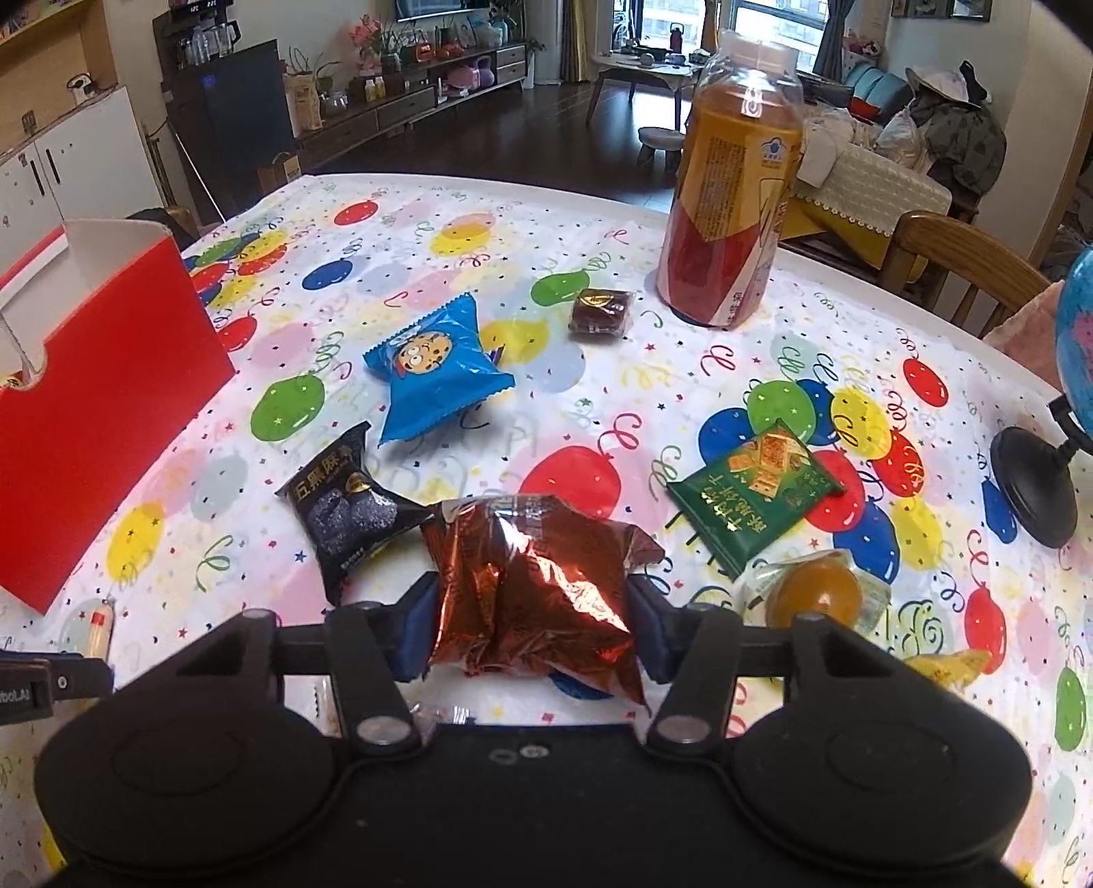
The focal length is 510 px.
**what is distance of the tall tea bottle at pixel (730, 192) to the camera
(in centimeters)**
~23.0 cm

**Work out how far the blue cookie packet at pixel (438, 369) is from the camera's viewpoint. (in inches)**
~8.7 in

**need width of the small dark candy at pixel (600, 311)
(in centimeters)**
~3.2 cm

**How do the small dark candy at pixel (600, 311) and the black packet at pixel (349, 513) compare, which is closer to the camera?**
The black packet

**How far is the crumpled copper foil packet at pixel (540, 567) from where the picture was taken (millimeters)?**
~135 mm

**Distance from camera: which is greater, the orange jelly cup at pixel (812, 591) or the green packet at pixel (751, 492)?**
The green packet

